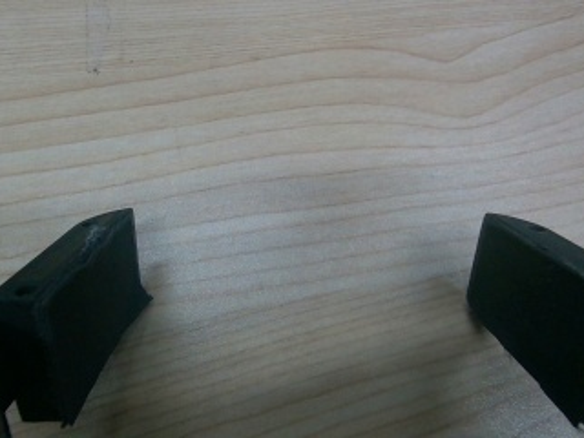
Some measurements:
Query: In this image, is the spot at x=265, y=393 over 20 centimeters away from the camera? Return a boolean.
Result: False
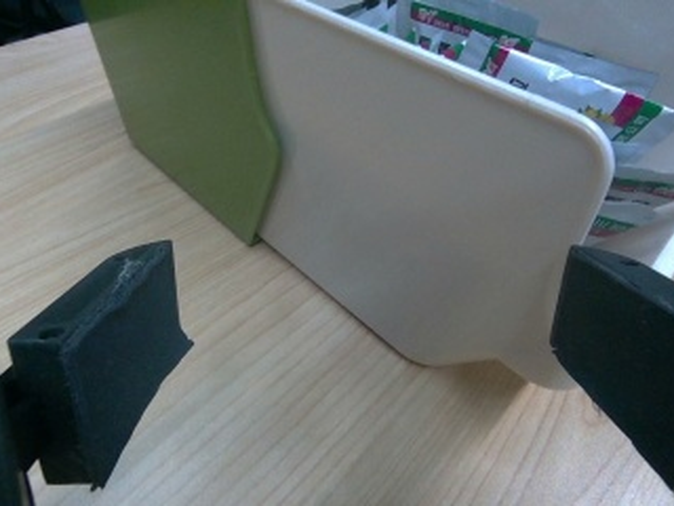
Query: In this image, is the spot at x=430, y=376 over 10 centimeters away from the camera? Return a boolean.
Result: True
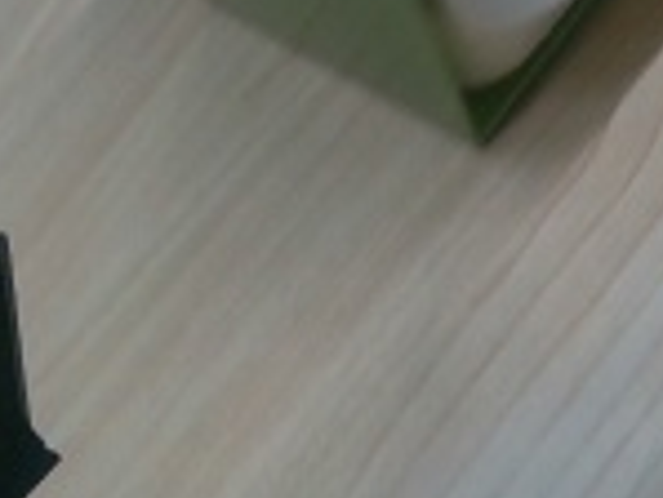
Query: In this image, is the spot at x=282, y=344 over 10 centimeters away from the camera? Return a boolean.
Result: True
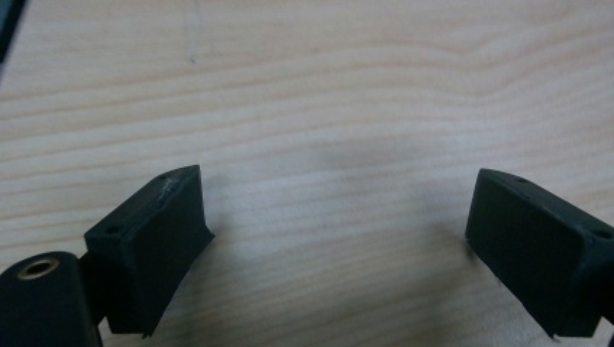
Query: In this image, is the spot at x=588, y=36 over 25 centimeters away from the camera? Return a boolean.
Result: False
